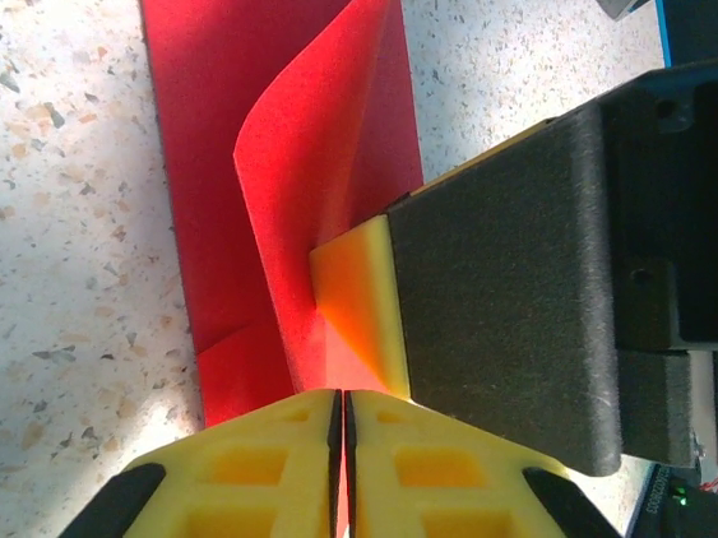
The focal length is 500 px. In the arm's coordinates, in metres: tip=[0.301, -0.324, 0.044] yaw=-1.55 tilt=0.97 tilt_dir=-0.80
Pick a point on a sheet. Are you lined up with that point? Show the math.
Sheet: at (272, 156)
Going straight down, the gripper lands at: (243, 389)
Gap right in the image ≈ 0.004 m
Gap up in the image ≈ 0.056 m
Image right, in the arm's axes = (cos(yaw), sin(yaw)) = (cos(-1.55), sin(-1.55)) = (0.021, -1.000)
Image up, in the arm's axes = (-sin(yaw), cos(yaw)) = (1.000, 0.021)
Move = gap right * image right + gap up * image up = 0.004 * (0.021, -1.000) + 0.056 * (1.000, 0.021) = (0.056, -0.003) m
Target = tip + move = (0.301, -0.324) + (0.056, -0.003) = (0.357, -0.327) m
Distance to move = sqrt(0.056^2 + (-0.003)^2) = 0.056 m
Lined up (within 0.02 m)? 0.056 >= 0.02, so no
